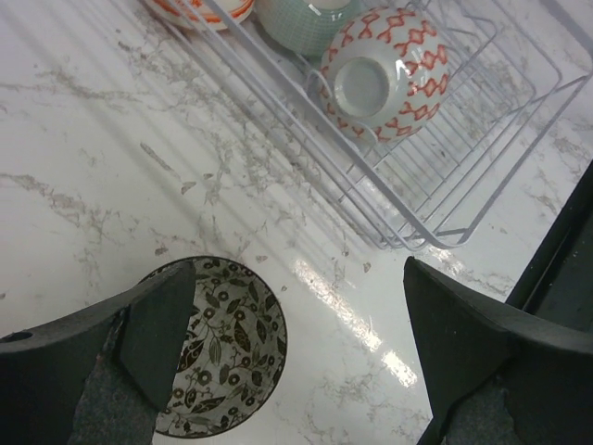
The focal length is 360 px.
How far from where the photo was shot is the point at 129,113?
0.328 meters

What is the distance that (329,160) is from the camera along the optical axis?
34.8 cm

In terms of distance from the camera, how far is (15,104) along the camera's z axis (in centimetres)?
30.3

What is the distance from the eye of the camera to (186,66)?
35.7cm

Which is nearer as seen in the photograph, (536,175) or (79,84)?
(79,84)

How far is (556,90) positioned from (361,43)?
1.250ft

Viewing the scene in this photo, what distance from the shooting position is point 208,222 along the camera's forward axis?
32.3 centimetres

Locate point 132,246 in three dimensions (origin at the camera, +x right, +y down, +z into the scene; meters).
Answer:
(-0.141, 0.019, 0.300)

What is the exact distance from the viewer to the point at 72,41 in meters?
0.332

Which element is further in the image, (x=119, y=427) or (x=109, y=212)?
(x=109, y=212)

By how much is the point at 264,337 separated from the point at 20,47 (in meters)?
0.328

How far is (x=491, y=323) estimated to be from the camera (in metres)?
0.083

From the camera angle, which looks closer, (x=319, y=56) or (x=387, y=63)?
(x=387, y=63)

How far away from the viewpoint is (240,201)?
0.336 metres

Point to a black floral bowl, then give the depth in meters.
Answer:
[222, 348], 0.289 meters

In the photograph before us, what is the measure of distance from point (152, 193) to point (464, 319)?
286 mm

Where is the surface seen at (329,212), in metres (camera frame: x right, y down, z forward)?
(0.027, -0.011, 0.359)

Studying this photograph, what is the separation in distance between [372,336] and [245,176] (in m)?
0.192
